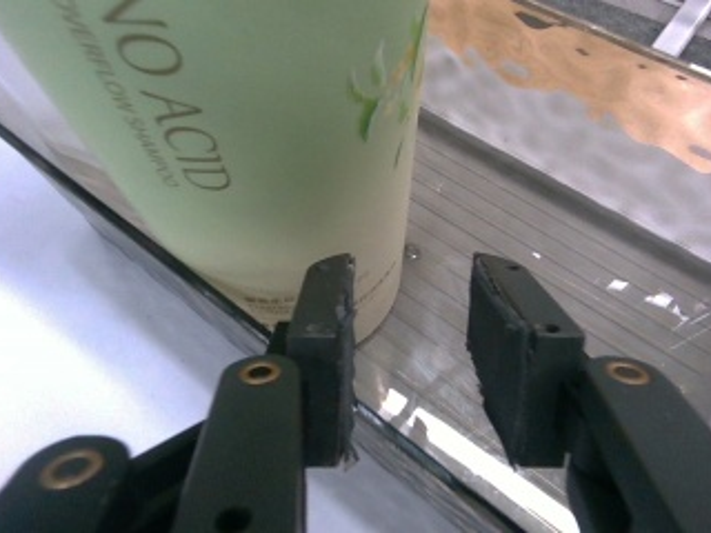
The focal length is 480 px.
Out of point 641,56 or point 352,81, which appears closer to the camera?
point 352,81

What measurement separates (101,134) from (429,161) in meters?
0.17

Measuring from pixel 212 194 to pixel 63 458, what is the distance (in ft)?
0.16

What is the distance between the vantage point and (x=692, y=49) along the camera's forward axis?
3.782 feet

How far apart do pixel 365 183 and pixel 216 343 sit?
11.9 centimetres

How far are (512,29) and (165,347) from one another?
185 mm

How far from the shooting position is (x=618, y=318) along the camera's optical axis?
19.2 centimetres

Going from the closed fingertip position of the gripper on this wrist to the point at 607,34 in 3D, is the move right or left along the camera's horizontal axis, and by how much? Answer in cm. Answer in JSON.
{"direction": "right", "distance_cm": 7.4}

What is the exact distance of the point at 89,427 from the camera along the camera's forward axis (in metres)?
0.18

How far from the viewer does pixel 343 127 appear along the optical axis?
85mm

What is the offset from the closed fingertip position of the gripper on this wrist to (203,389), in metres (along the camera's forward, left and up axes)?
(0.075, 0.071, -0.041)

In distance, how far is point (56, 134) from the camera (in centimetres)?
14.6

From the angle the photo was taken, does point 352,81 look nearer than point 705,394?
Yes

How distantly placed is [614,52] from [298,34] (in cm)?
14.4

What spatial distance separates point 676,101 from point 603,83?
0.03 meters

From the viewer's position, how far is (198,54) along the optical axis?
6.5 centimetres

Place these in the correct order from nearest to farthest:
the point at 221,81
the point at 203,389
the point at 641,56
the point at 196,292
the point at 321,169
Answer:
the point at 221,81 → the point at 321,169 → the point at 196,292 → the point at 641,56 → the point at 203,389

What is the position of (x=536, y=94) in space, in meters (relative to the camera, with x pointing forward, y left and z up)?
(0.198, -0.075, 0.072)

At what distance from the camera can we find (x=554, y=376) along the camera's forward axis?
74mm

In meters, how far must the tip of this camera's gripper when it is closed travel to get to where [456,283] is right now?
0.09

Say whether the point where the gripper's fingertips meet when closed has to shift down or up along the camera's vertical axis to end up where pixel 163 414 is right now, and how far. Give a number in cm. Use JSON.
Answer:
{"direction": "down", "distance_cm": 4.9}

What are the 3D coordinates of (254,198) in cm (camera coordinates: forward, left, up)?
(9.2, 1.9, 1.3)

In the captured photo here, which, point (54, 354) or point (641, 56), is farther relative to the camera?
point (54, 354)

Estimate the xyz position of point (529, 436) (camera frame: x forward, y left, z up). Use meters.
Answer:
(0.077, -0.028, -0.027)

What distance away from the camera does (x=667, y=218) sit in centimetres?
19.8

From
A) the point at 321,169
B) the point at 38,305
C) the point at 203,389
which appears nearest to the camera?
the point at 321,169

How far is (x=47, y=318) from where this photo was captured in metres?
0.20
